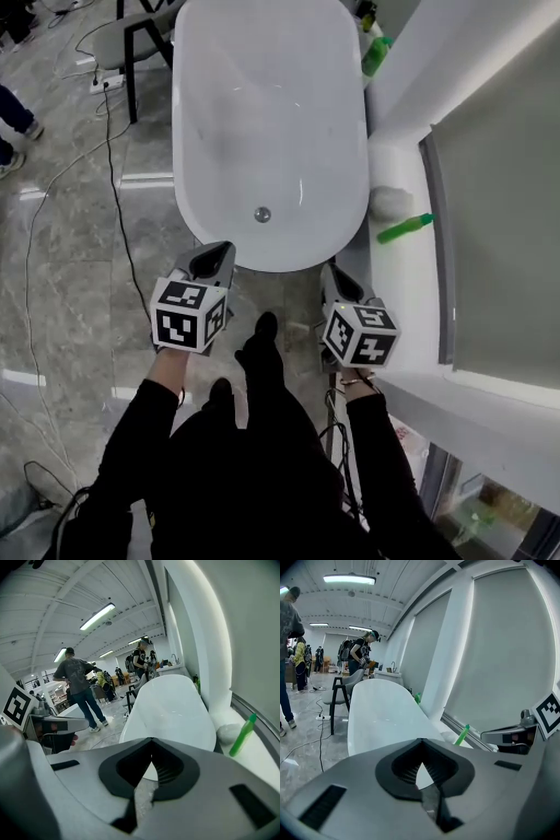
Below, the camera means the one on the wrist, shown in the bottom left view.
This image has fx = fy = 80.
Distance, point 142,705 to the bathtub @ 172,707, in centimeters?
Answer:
47.2 centimeters
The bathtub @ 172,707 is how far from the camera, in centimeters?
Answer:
Maybe 112.2 centimeters.
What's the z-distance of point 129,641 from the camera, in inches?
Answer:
Looks like 153.4 inches.
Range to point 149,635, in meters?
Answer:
Somewhere near 3.883 meters.
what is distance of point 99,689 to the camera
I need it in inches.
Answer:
That's 127.6 inches.
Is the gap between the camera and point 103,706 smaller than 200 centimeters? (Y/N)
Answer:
N
